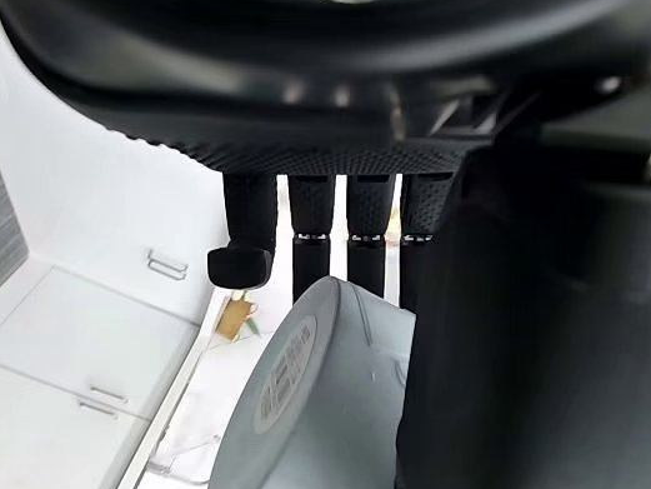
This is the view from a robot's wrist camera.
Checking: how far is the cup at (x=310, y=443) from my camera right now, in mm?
62 mm
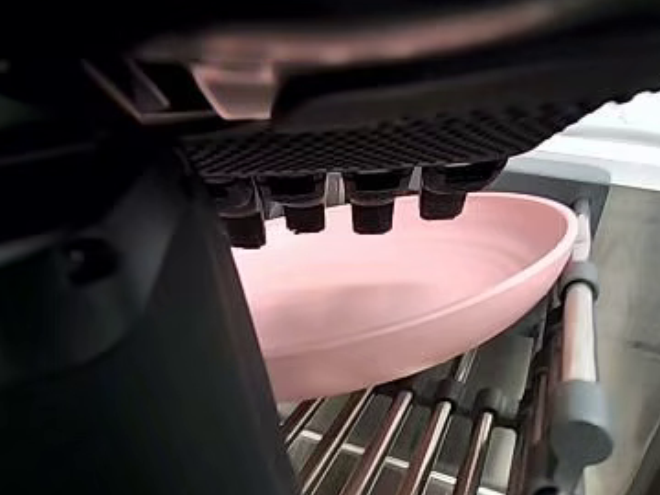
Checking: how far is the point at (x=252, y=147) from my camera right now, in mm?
72 mm
